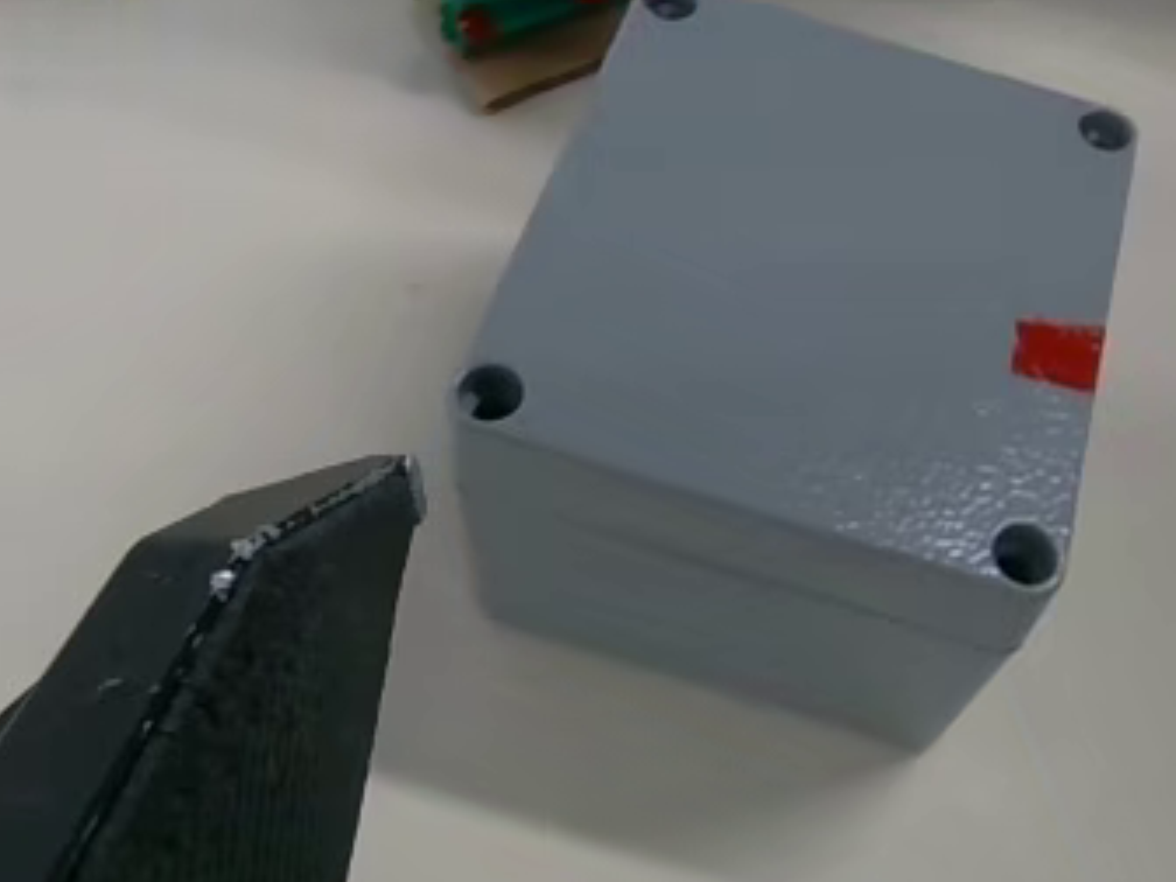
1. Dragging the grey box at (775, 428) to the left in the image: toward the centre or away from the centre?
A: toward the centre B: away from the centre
A
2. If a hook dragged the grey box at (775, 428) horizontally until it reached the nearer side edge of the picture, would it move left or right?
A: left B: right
B
